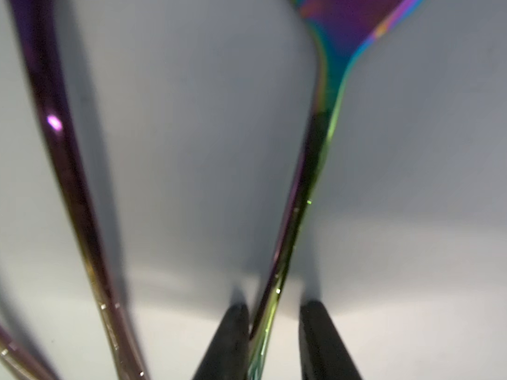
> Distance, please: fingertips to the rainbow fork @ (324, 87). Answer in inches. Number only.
2.9
